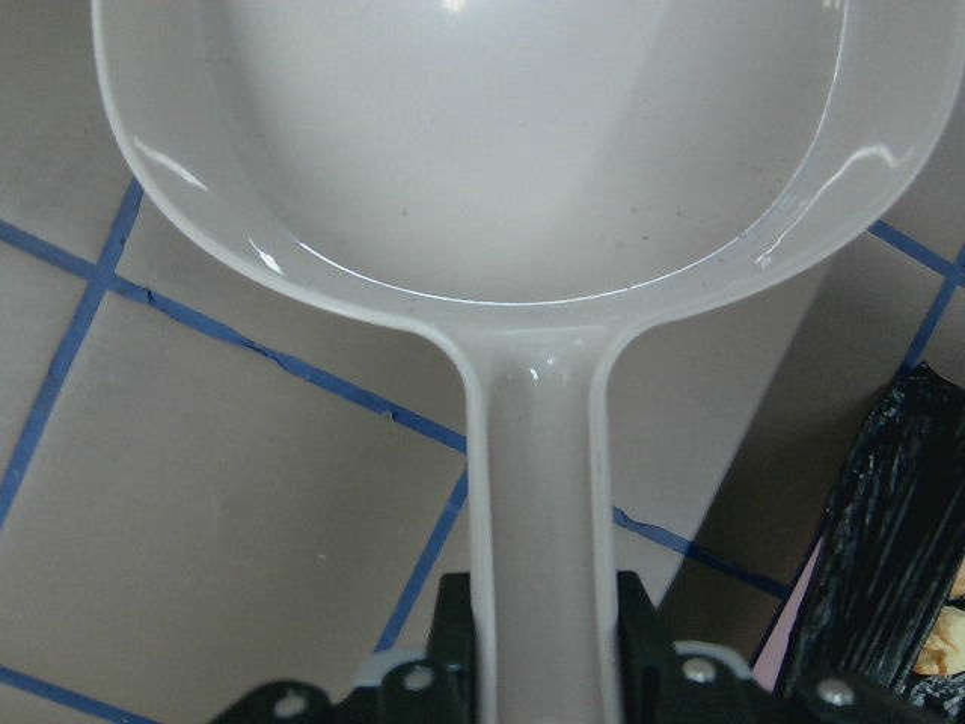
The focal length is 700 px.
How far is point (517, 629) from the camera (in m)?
0.139
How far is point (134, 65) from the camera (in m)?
0.177
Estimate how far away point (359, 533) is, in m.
0.425
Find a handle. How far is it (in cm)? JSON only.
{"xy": [540, 519], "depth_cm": 14.4}
